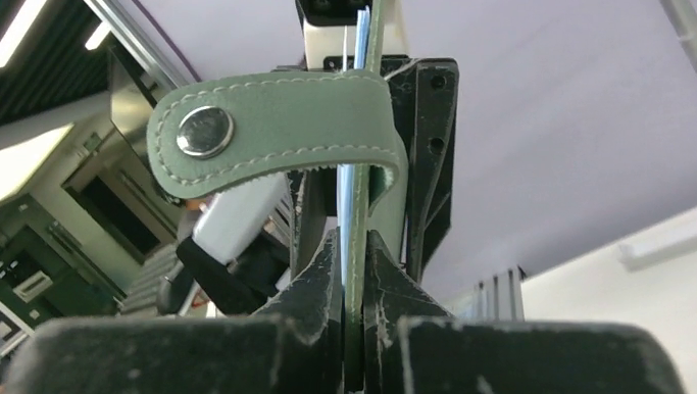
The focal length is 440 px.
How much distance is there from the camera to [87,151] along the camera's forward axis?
492.3 centimetres

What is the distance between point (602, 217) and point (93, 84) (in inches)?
196.21

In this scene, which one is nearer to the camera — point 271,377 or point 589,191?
point 271,377

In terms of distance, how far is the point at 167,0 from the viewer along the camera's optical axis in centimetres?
72.2

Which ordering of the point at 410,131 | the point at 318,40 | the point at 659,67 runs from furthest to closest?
the point at 659,67
the point at 318,40
the point at 410,131

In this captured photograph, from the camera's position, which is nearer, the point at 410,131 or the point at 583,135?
the point at 410,131

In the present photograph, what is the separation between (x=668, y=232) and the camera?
58.0cm

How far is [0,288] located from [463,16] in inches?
213.79

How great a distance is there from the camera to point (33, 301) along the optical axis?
15.210 ft

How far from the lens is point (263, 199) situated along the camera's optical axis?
43.1cm

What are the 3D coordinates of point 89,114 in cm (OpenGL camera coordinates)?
(-259.0, 82.4, -443.3)

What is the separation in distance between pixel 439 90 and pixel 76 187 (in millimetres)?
5568

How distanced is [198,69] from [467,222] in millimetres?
537

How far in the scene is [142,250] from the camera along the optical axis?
504.4 centimetres

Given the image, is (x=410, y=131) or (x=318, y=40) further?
(x=318, y=40)

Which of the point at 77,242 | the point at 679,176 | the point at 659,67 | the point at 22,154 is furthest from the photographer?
the point at 77,242

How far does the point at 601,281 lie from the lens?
0.613 metres

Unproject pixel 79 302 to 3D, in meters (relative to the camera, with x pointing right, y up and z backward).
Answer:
(-2.958, -1.159, -4.917)

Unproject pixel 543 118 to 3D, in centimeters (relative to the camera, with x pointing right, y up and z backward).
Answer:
(28.8, 11.5, -64.0)

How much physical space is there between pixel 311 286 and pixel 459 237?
71.5 cm

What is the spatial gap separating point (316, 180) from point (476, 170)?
1.688 ft

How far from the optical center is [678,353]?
462mm

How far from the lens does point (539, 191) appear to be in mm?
695
